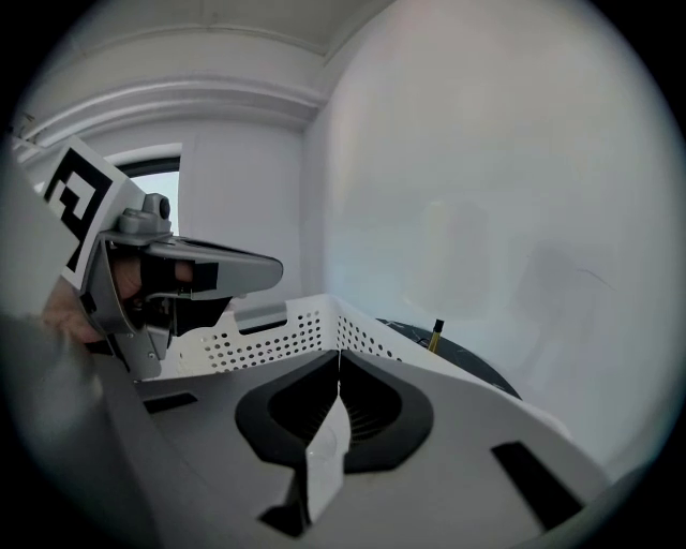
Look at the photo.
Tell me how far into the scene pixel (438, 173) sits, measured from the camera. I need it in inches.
16.5 in
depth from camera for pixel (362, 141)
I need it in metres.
0.653 m
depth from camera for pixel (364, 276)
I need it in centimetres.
79.9 cm
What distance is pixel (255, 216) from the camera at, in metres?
1.220 m
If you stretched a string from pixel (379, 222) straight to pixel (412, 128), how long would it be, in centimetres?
39.2 cm
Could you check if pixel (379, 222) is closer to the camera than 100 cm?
Yes
